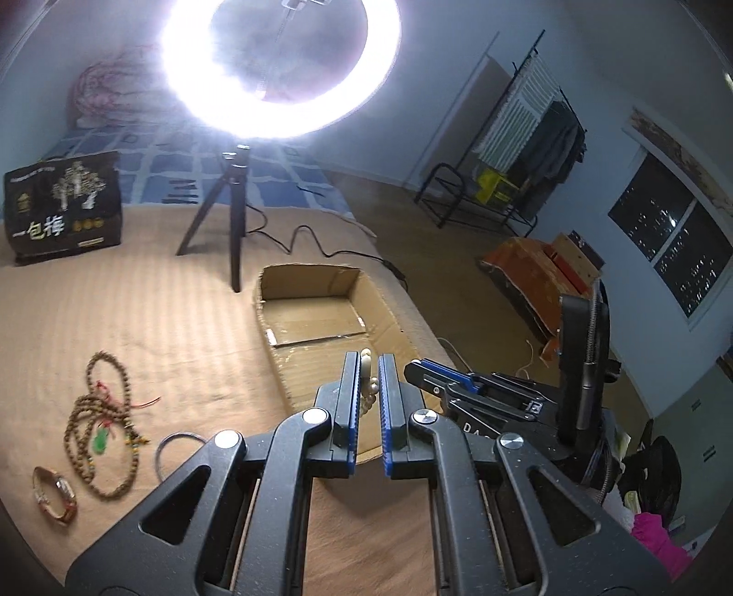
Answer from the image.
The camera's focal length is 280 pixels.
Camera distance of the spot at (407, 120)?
~1.706 meters
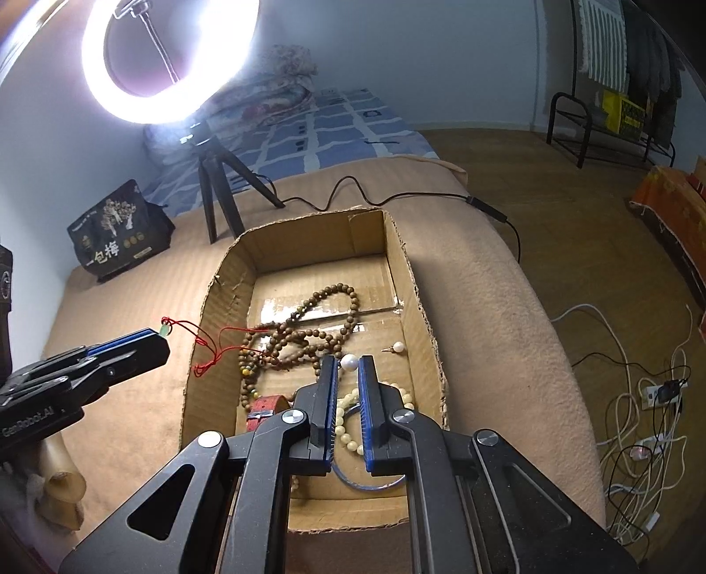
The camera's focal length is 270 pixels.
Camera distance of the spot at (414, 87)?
~1.178 meters
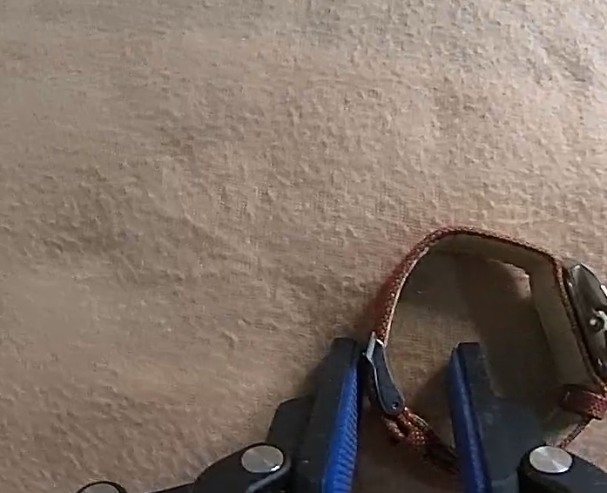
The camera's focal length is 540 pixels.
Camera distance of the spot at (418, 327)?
~0.124 meters
